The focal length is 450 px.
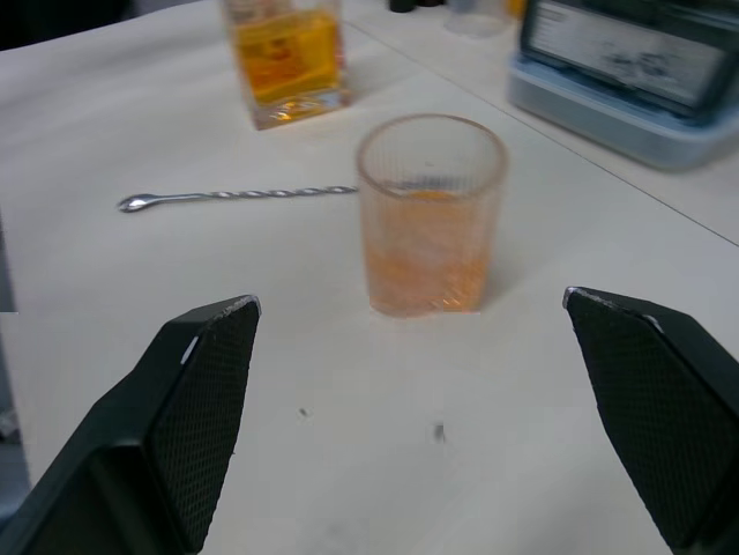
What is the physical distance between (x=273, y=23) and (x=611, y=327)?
347 mm

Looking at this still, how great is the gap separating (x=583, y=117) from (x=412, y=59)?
20.2 cm

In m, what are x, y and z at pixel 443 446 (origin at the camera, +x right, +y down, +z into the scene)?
(0.035, 0.081, 0.214)

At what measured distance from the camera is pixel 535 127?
0.381 metres

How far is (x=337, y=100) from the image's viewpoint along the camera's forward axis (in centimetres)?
40.3

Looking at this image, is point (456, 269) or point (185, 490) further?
point (456, 269)

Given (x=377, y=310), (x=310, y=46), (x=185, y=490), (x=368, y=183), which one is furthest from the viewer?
(x=310, y=46)

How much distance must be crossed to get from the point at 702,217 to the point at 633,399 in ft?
0.966

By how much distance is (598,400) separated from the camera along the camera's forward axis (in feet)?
0.300

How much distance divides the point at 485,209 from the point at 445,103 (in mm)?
246

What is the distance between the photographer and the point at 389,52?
48.3cm

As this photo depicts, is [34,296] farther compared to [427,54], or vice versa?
[427,54]

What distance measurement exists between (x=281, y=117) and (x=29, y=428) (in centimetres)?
28.7

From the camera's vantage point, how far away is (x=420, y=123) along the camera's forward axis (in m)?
0.224

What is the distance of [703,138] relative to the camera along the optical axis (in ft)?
1.006

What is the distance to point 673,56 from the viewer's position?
304 millimetres

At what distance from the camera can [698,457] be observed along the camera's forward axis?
0.063m

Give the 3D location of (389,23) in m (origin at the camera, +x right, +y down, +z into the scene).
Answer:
(0.025, -0.294, 0.533)

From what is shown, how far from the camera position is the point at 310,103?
1.295ft

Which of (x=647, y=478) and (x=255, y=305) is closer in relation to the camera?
(x=647, y=478)

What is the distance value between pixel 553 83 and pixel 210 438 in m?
0.378

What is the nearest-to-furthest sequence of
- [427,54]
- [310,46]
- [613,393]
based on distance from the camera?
[613,393] → [310,46] → [427,54]

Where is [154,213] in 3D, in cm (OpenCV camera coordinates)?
(-15.4, -4.3, 32.5)
